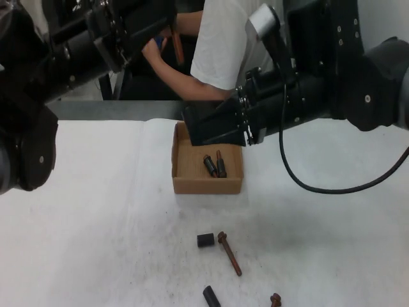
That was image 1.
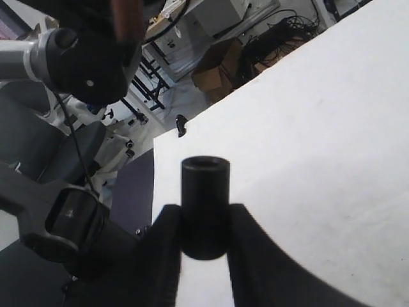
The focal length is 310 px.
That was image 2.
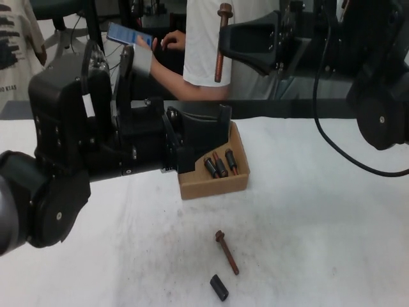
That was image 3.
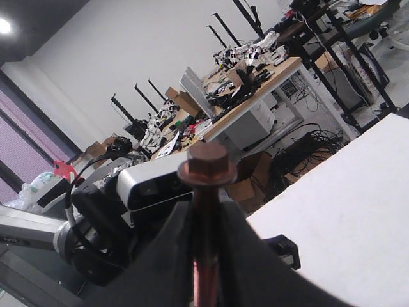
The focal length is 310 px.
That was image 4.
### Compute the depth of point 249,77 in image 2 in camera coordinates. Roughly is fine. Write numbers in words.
two hundred three centimetres

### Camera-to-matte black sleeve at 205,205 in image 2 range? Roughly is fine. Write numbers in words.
ten centimetres

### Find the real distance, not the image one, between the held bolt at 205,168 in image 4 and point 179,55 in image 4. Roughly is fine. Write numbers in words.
four hundred ninety-nine centimetres

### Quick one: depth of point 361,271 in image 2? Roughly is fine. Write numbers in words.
thirty-two centimetres

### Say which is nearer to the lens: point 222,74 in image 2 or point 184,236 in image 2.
point 184,236 in image 2

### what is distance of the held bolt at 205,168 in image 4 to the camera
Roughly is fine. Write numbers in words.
ten centimetres

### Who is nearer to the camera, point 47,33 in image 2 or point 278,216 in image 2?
point 47,33 in image 2

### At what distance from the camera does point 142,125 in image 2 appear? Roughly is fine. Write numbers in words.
two hundred seventy-eight centimetres

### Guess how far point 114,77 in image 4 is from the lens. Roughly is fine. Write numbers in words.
five hundred eleven centimetres

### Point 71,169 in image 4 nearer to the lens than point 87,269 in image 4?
no

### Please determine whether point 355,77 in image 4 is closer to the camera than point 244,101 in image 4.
no

